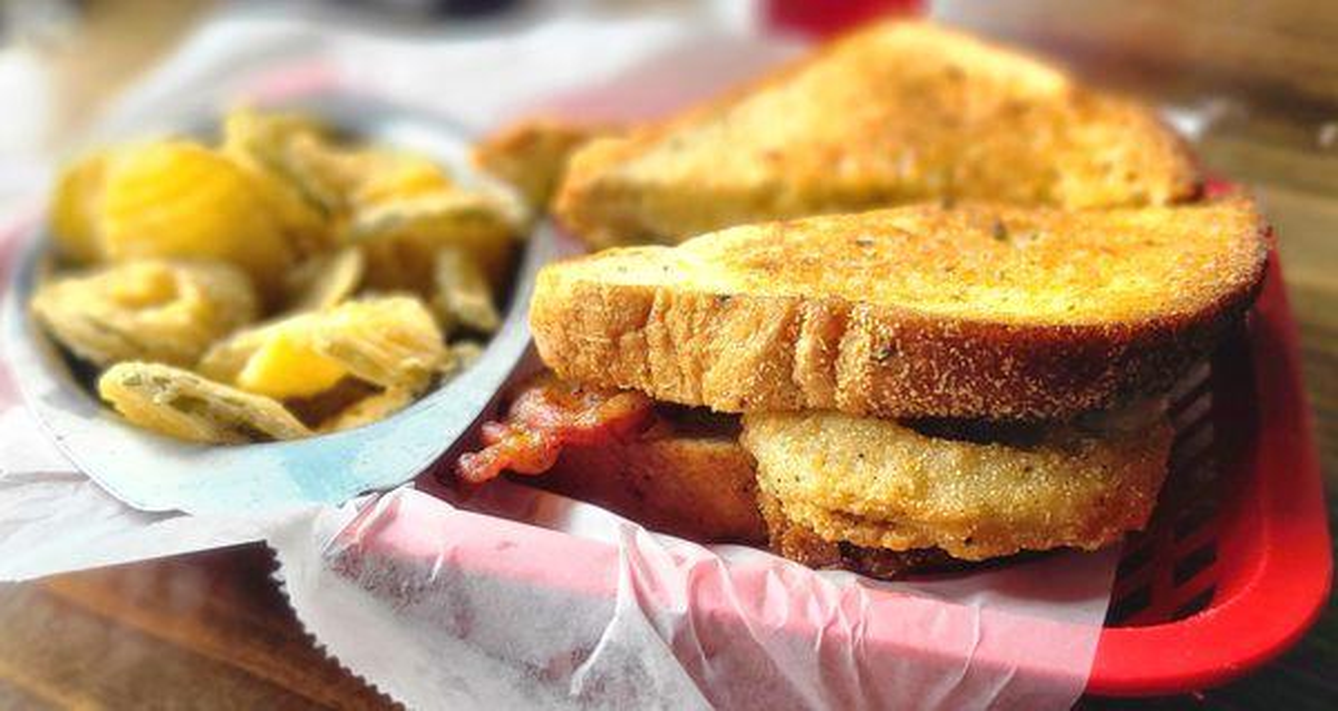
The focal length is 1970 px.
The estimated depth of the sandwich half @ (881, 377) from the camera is 0.31 m.
